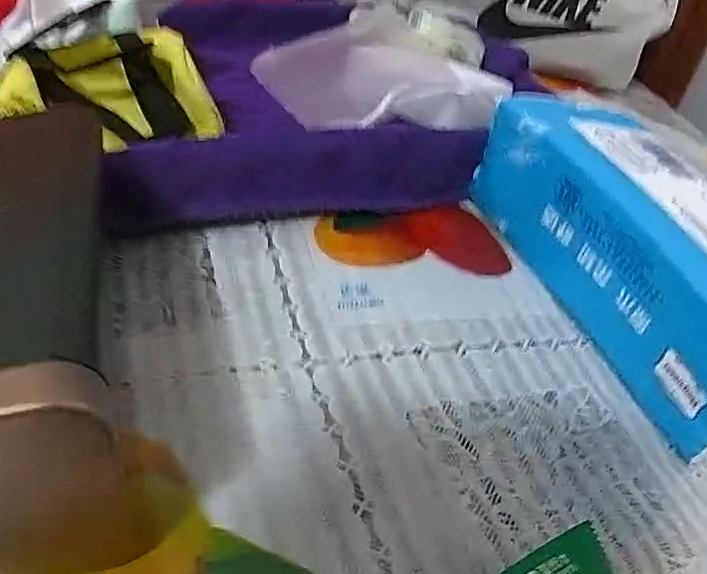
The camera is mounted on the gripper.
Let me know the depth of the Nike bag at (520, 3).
439 millimetres.
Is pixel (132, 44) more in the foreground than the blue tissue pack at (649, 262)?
No.
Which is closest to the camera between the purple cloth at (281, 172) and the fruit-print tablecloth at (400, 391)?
The fruit-print tablecloth.
